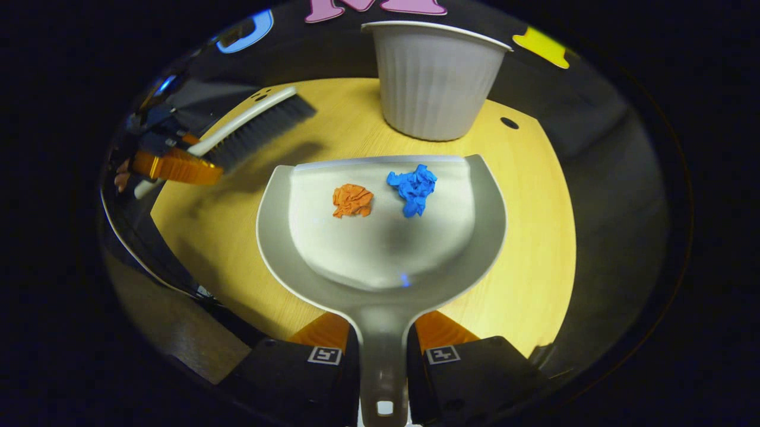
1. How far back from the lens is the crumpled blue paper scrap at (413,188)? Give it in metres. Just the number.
0.17
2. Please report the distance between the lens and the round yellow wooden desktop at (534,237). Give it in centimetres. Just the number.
18
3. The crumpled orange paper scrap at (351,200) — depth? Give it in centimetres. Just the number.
18
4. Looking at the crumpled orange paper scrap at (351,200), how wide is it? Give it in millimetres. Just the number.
40
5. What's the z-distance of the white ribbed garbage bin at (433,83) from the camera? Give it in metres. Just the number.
0.16
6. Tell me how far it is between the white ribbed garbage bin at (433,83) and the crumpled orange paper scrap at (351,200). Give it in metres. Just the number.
0.17
